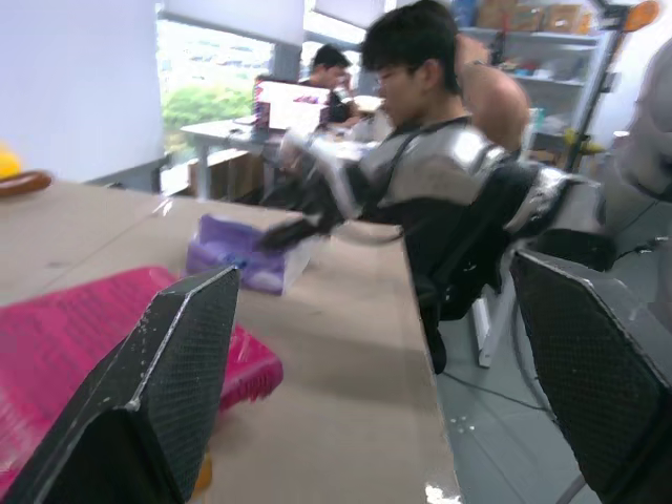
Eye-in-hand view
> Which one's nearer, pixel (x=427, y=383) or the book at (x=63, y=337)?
The book at (x=63, y=337)
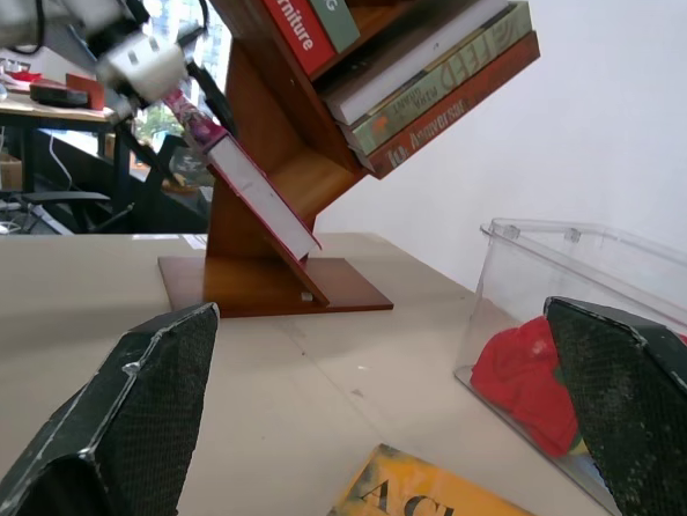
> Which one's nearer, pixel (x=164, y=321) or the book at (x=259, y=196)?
Pixel (x=164, y=321)
